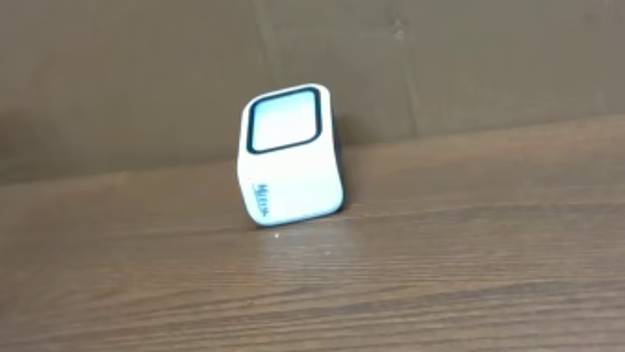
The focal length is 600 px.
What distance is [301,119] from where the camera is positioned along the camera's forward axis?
1.841 feet

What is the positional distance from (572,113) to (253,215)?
32.2 cm

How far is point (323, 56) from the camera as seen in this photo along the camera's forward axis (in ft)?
2.102

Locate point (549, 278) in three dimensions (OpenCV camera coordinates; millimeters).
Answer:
(153, 66, 382)

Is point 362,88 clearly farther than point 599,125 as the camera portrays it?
Yes

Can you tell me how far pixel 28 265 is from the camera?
2.026ft

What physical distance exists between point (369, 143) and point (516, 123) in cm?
15.7

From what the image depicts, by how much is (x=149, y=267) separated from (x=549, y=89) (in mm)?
413

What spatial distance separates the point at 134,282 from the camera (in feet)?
1.734

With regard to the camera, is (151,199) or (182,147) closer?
(151,199)

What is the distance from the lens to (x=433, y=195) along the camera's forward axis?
52.2 centimetres

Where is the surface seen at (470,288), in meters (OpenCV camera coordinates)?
(0.105, 0.074, 0.397)

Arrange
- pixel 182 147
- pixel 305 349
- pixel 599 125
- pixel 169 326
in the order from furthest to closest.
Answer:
pixel 182 147 > pixel 599 125 > pixel 169 326 > pixel 305 349

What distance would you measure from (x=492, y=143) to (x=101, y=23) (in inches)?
18.70

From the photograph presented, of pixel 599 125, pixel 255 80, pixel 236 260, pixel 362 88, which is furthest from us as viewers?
pixel 255 80

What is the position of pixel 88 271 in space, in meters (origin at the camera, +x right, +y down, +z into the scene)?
(-0.212, 0.090, 0.572)

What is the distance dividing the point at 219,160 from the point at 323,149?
0.257m

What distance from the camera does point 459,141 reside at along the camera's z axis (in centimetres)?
60.8

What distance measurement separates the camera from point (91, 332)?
473 mm

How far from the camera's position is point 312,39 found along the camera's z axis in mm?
637

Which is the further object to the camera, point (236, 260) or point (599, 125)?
point (599, 125)

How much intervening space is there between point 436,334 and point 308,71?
36.7 centimetres

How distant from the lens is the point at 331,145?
20.81 inches
